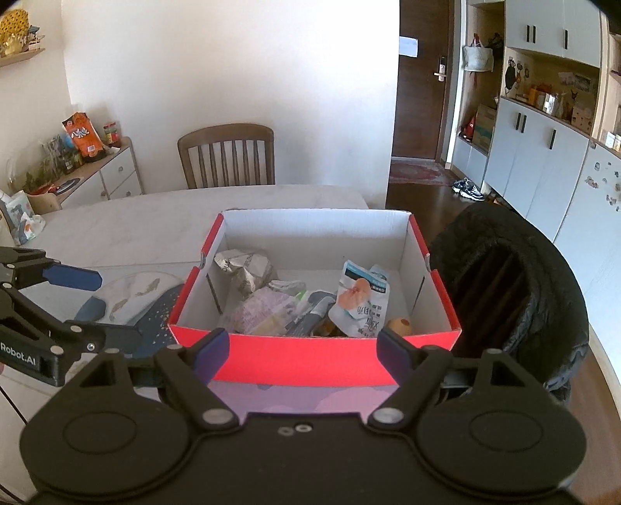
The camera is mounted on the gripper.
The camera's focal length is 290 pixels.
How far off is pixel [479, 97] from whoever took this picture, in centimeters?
206.2
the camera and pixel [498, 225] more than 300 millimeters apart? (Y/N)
Y
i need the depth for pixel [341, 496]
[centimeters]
3.6
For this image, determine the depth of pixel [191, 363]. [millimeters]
90
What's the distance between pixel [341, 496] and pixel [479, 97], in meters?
3.105
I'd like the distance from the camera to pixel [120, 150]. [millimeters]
1078
